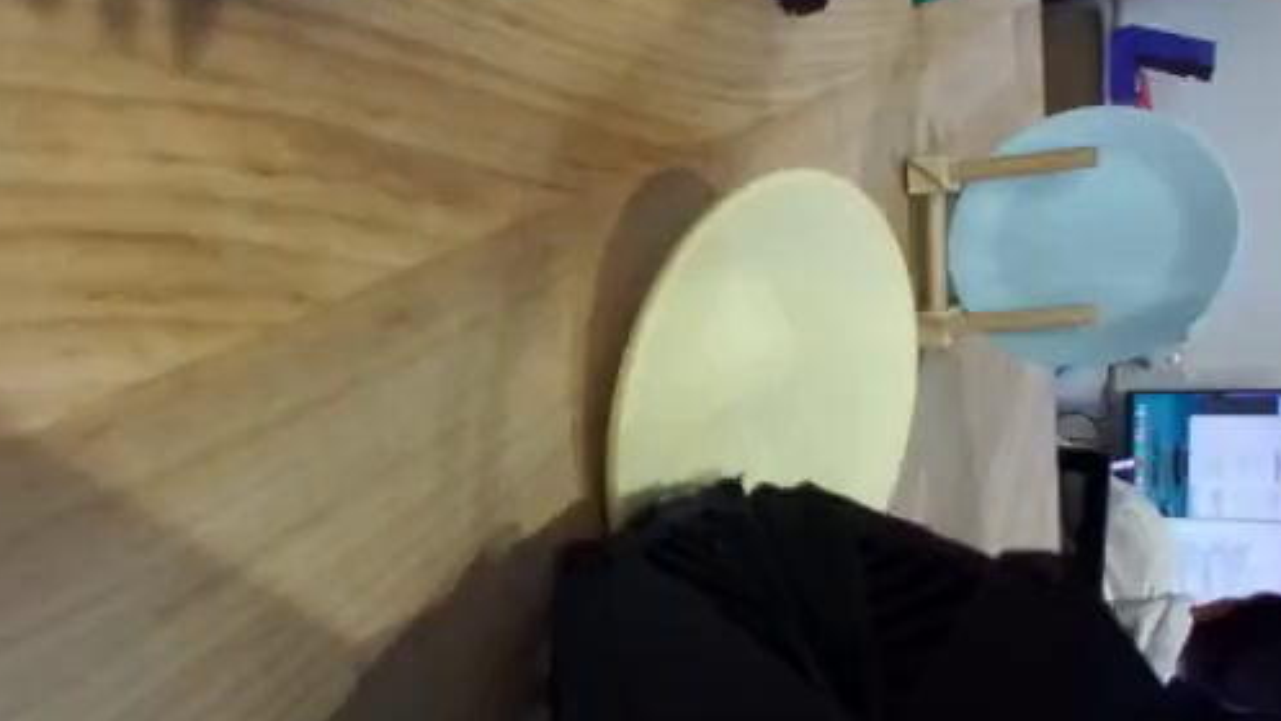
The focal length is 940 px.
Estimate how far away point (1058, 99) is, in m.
2.047
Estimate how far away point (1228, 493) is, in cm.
211.5
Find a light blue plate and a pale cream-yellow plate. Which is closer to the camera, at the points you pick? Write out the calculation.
Light blue plate: at (1112, 235), depth ~ 41.5 cm
Pale cream-yellow plate: at (769, 361), depth ~ 21.9 cm
Depths: 21.9 < 41.5
Closer: pale cream-yellow plate
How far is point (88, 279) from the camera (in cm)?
9.9
